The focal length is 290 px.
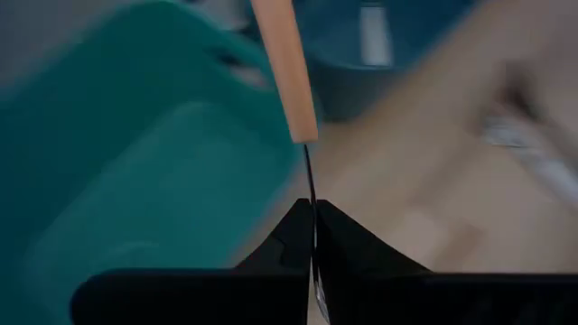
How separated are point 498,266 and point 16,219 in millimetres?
422

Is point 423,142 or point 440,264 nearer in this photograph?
point 440,264

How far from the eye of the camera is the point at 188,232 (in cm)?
27.9

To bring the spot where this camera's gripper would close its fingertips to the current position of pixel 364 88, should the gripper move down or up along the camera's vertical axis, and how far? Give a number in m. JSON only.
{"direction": "up", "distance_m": 0.078}

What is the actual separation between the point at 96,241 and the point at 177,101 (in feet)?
0.514

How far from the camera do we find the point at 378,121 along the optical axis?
31.7cm

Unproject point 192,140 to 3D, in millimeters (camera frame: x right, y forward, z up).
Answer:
(-105, 312, 27)

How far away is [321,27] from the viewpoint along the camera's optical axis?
1.167 feet

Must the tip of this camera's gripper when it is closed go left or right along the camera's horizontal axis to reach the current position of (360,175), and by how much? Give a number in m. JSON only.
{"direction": "right", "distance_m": 0.061}

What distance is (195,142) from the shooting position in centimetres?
31.1

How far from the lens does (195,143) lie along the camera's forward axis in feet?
1.019

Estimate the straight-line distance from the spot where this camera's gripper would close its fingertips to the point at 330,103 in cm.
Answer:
17.5

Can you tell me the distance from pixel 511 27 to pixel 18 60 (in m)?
0.614

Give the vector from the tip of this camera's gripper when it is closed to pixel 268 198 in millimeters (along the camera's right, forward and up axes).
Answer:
(-32, 178, -13)

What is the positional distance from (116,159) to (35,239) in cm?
9.5

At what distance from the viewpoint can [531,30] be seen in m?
0.354

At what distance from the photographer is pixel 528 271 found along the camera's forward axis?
263mm

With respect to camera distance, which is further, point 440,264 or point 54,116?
point 440,264

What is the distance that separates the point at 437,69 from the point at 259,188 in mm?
248

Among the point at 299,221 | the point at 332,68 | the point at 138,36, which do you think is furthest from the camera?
the point at 138,36

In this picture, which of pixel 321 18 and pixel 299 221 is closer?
pixel 299 221

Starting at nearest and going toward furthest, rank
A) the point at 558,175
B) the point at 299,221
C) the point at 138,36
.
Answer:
the point at 299,221, the point at 138,36, the point at 558,175

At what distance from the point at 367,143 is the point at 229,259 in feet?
0.591

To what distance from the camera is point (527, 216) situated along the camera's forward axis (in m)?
0.280

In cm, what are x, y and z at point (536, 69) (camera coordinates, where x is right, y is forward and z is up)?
(28.5, 33.4, 11.0)

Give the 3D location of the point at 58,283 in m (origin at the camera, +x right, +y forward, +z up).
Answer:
(-0.208, 0.259, -0.106)

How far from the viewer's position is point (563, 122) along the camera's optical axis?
1.023 feet
